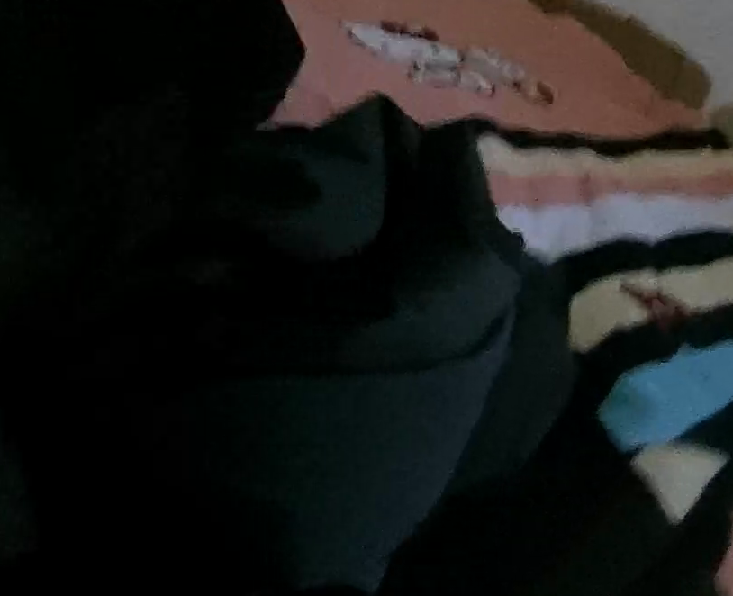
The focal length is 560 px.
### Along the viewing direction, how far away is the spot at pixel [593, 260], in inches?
15.9 in

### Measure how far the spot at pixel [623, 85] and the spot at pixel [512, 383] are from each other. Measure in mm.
711 mm

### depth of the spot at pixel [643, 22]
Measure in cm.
79.4 cm

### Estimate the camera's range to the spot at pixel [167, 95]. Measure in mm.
311 mm

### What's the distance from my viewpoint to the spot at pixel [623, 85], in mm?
726 mm

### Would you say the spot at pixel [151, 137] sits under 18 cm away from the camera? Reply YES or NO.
NO

